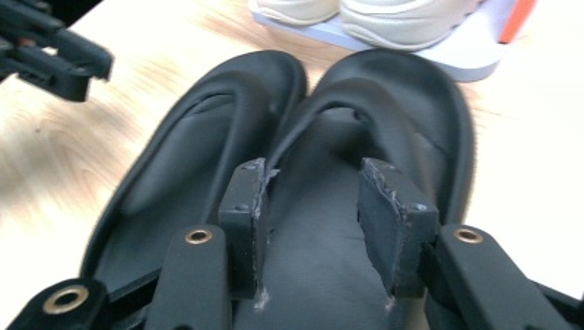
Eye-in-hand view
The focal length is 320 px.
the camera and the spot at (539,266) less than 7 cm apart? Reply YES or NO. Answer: NO
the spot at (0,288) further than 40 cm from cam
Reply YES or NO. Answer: NO
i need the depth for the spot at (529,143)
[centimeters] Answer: around 19.2 cm
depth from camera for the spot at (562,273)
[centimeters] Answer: around 15.6 cm
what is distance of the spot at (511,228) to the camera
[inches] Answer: around 6.7 in
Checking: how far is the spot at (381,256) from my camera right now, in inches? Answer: around 3.3 in
